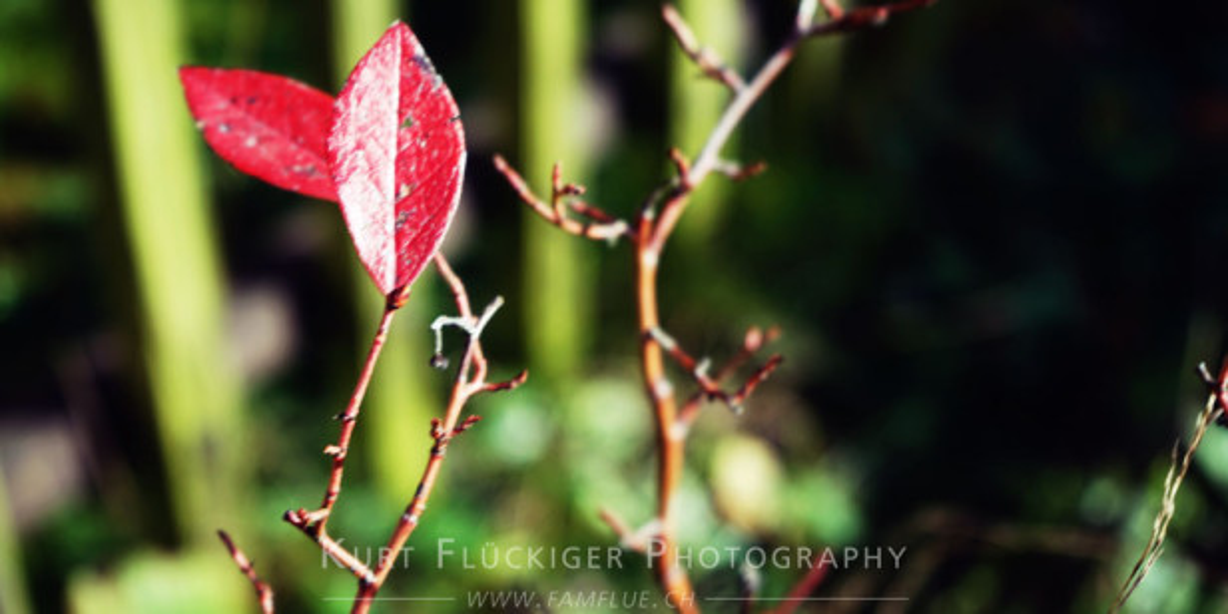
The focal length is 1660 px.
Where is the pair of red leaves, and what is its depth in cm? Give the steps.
Location: (349, 146)
Edges: (182, 68), (459, 198)
Size in the image = √((459 − 182)² + (198 − 68)²) = 306 px
True size ≈ 4.7 cm
Depth = focal length × true size / size in the image = 1660 × 4.7 / 306 = 25.5 cm
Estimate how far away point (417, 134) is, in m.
0.255
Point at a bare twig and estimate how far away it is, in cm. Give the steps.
Location: (347, 427)
Edges: (309, 535), (401, 288)
Size in the image = √((401 − 309)² + (535 − 288)²) = 264 px
True size ≈ 3.9 cm
Depth = focal length × true size / size in the image = 1660 × 3.9 / 264 = 24.5 cm
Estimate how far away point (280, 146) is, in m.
0.279
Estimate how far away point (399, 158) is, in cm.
25.5
